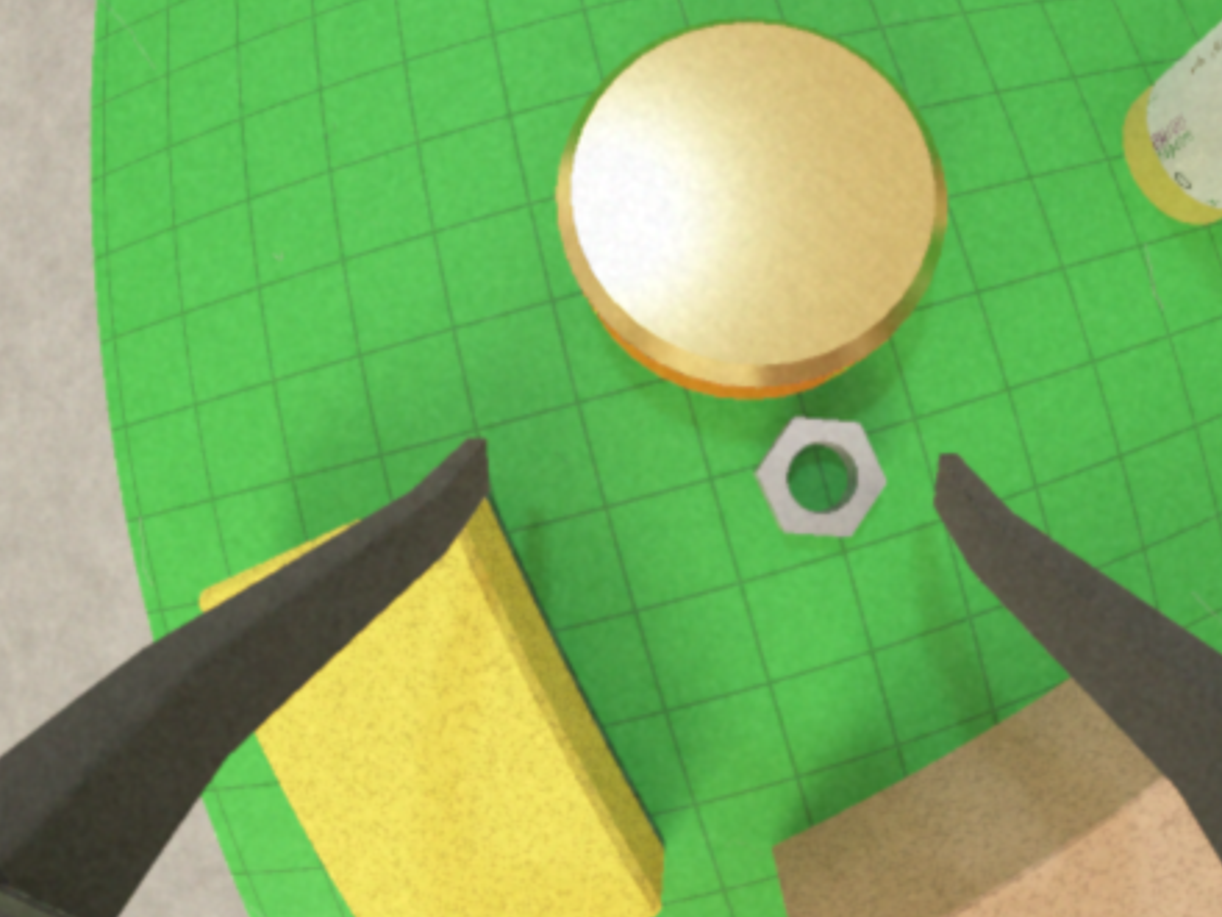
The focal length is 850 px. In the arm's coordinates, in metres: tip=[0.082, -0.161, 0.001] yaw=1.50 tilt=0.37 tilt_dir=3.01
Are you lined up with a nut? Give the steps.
Nut: at (856, 476)
Spot straight below the gripper: (707, 476)
Offset right in the picture ≈ 0.034 m
Offset up in the picture ≈ 0.001 m
Picture right, in the arm's axes = (cos(yaw), sin(yaw)) = (cos(1.50), sin(1.50)) = (0.071, 0.997)
Picture up, in the arm's axes = (-sin(yaw), cos(yaw)) = (-0.997, 0.071)
Move = offset right × picture right + offset up × picture up = 0.034 × (0.071, 0.997) + 0.001 × (-0.997, 0.071) = (0.001, 0.034) m
Goal = tip + move = (0.082, -0.161) + (0.001, 0.034) = (0.083, -0.127) m
Distance to move = √(0.001² + 0.034²) = 0.034 m
Lined up (within 0.02 m)? 0.034 ≥ 0.02, so no
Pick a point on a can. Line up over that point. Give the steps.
Can: at (751, 207)
Spot straight below the gripper: (707, 476)
Offset right in the picture ≈ 0.007 m
Offset up in the picture ≈ 0.056 m
Picture right, in the arm's axes = (cos(yaw), sin(yaw)) = (cos(1.50), sin(1.50)) = (0.071, 0.997)
Picture up, in the arm's axes = (-sin(yaw), cos(yaw)) = (-0.997, 0.071)
Move = offset right × picture right + offset up × picture up = 0.007 × (0.071, 0.997) + 0.056 × (-0.997, 0.071) = (-0.055, 0.011) m
Goal = tip + move = (0.082, -0.161) + (-0.055, 0.011) = (0.027, -0.150) m
Distance to move = √((-0.055)² + 0.011²) = 0.056 m
Already lined up (within 0.02 m)? 0.056 ≥ 0.02, so no
